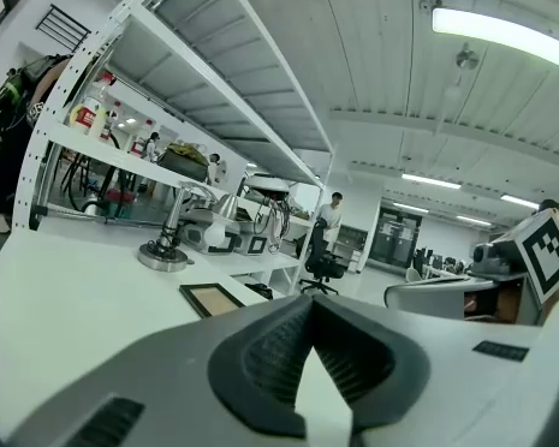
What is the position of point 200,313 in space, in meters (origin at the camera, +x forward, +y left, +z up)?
(0.344, 0.160, -0.180)

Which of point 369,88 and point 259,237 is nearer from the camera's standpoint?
point 259,237

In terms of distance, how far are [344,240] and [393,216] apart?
1579 millimetres

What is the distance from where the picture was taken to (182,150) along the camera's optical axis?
91.2 centimetres

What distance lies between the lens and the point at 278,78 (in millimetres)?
955

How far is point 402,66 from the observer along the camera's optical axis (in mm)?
1220

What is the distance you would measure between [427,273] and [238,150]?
525.0 centimetres

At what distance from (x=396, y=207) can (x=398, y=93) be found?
360.1 cm

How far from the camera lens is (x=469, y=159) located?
2032 mm

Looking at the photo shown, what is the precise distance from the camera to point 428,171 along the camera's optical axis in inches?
121.73

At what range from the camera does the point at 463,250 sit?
372.0 cm

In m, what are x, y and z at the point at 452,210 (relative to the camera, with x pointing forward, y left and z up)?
(3.767, -4.865, 0.223)

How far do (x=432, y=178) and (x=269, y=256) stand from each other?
337.1 cm

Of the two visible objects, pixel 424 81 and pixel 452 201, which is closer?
pixel 424 81

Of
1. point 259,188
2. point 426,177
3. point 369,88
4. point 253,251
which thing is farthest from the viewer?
point 426,177

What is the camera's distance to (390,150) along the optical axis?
299.1 centimetres

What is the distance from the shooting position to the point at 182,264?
0.519 metres

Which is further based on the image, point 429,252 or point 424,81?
point 429,252

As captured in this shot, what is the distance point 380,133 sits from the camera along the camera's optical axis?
2598 millimetres

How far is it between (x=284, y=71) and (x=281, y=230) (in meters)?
1.055

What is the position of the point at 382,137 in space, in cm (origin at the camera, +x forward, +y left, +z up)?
(266.9, -182.4, 152.4)

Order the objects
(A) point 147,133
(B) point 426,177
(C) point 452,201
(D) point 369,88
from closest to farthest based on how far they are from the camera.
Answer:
1. (A) point 147,133
2. (D) point 369,88
3. (B) point 426,177
4. (C) point 452,201

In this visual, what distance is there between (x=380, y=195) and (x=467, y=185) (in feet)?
7.239
